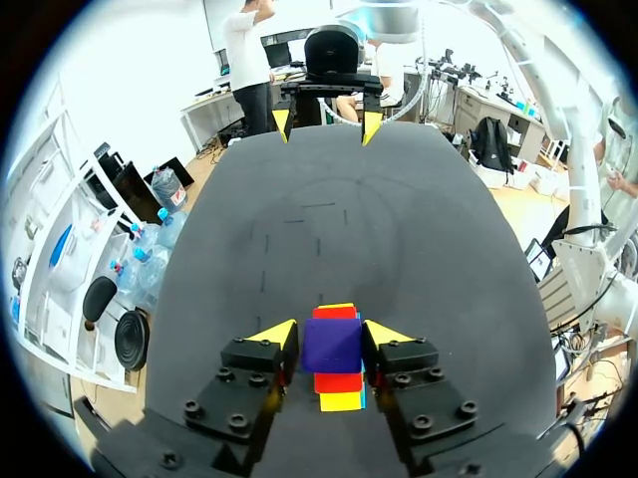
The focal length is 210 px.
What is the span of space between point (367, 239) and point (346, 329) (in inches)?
9.12

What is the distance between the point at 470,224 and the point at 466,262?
0.09 m

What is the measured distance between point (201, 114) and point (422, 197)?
3.15 m

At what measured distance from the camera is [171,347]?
0.23m

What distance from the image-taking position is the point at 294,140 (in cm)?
53.6

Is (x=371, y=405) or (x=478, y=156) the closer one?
(x=371, y=405)

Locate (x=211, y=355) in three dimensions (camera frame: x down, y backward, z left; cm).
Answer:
(15.5, -22.8, 16.2)

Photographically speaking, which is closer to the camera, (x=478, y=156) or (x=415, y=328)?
(x=415, y=328)

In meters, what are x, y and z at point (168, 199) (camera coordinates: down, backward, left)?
(-0.402, -1.488, 1.465)

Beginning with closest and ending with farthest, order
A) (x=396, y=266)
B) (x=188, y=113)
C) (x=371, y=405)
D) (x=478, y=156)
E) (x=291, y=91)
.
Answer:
(x=371, y=405)
(x=291, y=91)
(x=396, y=266)
(x=478, y=156)
(x=188, y=113)

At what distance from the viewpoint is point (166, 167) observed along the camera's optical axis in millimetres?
1418

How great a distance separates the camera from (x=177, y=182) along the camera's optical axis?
154.1 cm

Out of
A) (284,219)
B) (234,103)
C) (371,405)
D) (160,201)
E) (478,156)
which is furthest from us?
(234,103)

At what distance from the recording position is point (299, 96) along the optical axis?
0.24m

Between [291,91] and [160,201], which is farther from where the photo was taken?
[160,201]

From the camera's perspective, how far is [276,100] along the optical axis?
7.909 feet

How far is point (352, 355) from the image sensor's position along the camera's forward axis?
94 millimetres

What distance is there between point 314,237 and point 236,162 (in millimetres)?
356

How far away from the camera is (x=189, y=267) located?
318 millimetres

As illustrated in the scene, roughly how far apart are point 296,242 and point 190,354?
0.24 metres

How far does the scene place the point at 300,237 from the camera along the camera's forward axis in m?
0.33

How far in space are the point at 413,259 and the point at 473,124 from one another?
1.82 metres

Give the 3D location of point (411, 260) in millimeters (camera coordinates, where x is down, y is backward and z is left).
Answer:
(25, -292, -121)
